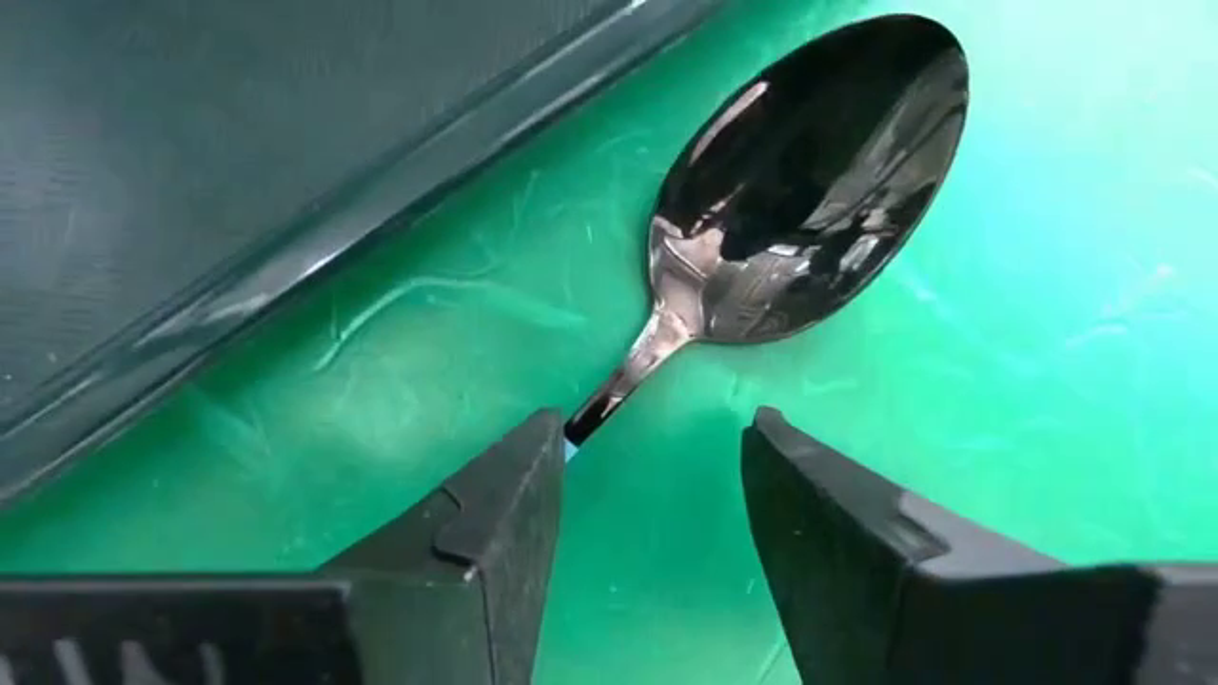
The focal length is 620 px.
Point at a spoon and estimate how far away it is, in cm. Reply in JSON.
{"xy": [800, 181], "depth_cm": 10.7}
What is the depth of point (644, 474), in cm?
11.5
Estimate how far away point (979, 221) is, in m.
0.12
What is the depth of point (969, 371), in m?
0.12
